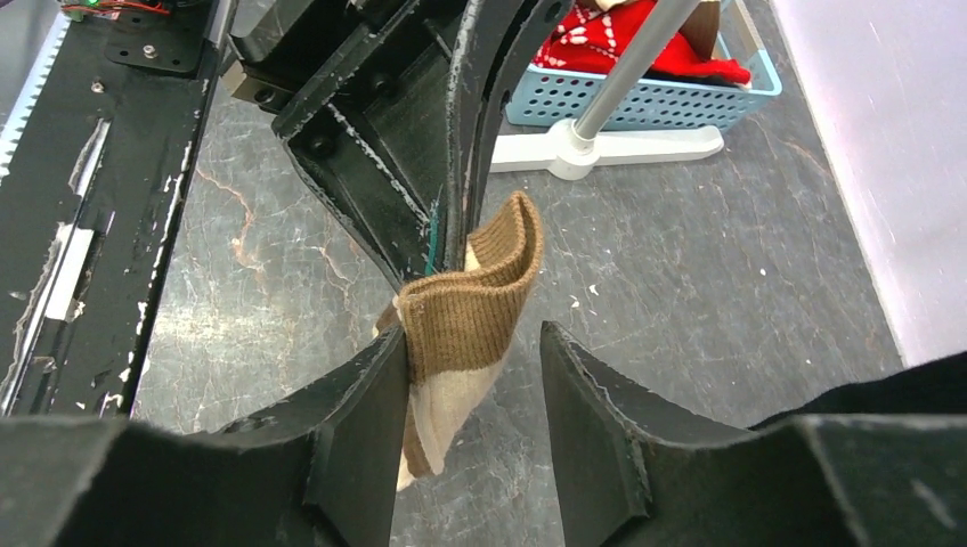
The lateral correction needed for the blue basket at pixel 666,105 is to the right.
In the gripper's forward direction, the gap from the tips to the blue basket at pixel 666,105 measures 37.0 cm.
